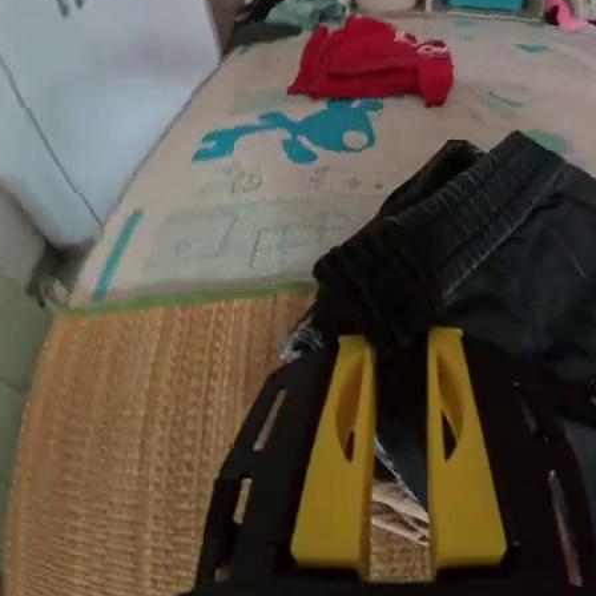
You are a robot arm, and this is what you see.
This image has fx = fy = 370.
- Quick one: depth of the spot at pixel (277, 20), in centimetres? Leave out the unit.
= 111.6
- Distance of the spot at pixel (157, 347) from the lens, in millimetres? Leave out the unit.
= 436
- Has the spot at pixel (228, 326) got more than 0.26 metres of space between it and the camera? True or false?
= true
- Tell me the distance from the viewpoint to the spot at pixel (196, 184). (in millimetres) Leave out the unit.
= 629
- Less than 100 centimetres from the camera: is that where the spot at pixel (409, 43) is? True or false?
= true
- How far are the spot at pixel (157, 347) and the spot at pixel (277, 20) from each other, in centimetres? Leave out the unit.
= 120.5
